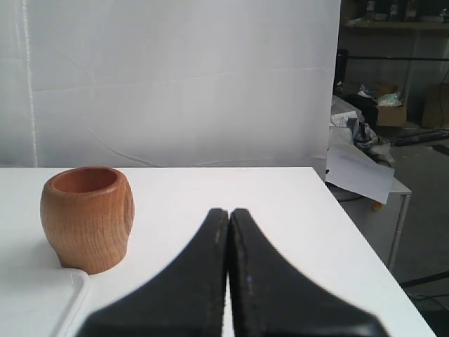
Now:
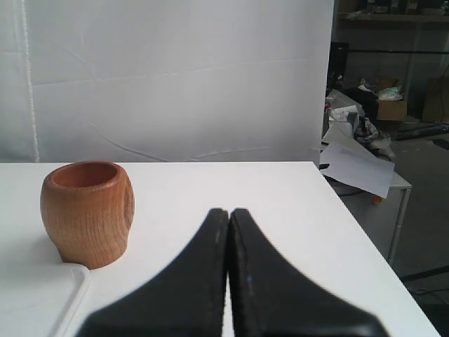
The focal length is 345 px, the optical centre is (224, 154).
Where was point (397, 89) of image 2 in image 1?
[396, 95]
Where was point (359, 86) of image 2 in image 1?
[359, 92]
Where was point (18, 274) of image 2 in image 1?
[17, 280]
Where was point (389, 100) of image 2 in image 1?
[388, 106]
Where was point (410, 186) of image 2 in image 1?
[409, 192]
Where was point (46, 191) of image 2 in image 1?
[46, 196]
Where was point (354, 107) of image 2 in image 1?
[354, 112]
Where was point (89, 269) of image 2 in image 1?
[88, 274]
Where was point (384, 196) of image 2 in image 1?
[384, 201]
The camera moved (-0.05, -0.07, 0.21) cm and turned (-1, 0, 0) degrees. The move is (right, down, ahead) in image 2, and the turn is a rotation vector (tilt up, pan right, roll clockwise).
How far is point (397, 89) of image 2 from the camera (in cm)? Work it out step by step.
Match in image 1: (396, 95)
Lens distortion: small
Without the rotation = (396, 95) rotated by (1, 0, 0) degrees = (397, 89)
Parallax in x = 397 - 397 = 0 px, too small to triangulate
Depth ≈ 339.4 cm
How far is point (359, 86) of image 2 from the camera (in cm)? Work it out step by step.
Match in image 1: (359, 92)
Lens distortion: small
Without the rotation = (359, 92) rotated by (1, 0, 0) degrees = (359, 86)
Parallax in x = 359 - 359 = 0 px, too small to triangulate
Depth ≈ 335.9 cm
